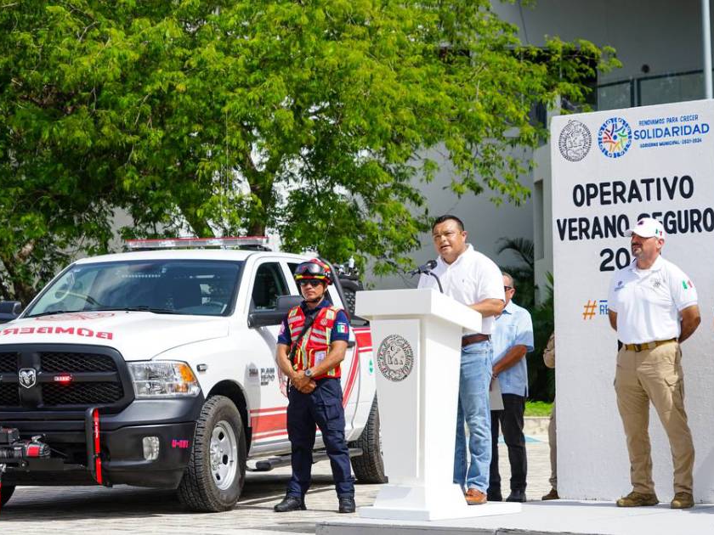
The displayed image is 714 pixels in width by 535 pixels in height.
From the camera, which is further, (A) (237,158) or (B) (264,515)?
(A) (237,158)

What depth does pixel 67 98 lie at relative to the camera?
2277 cm

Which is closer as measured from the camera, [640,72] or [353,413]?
[353,413]

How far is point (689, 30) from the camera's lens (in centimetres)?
3475

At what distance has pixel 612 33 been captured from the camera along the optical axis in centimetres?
3463

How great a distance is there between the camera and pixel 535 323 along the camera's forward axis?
94.3 ft

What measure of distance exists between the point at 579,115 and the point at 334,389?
110 inches

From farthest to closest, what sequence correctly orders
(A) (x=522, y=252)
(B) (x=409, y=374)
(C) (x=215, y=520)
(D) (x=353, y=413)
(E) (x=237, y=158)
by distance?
(A) (x=522, y=252), (E) (x=237, y=158), (D) (x=353, y=413), (C) (x=215, y=520), (B) (x=409, y=374)

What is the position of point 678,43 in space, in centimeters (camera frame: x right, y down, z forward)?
(788, -549, 3470)

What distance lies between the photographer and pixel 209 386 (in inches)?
427

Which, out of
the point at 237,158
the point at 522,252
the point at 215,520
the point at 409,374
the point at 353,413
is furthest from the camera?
the point at 522,252

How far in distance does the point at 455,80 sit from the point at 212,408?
15.1 meters

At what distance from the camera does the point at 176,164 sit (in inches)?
847

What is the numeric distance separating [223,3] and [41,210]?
4298 millimetres

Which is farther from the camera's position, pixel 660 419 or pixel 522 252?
pixel 522 252

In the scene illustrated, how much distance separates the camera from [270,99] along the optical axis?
65.8 feet

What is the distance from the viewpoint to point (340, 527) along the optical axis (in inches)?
341

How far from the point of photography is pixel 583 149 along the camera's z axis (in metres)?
10.7

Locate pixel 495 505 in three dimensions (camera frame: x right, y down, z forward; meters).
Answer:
(0.91, 1.58, 9.40)

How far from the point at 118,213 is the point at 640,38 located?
44.6ft

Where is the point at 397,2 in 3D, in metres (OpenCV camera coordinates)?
(0.67, -4.38, 23.55)

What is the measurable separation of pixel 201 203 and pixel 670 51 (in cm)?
1728

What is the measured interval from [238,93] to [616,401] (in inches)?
431
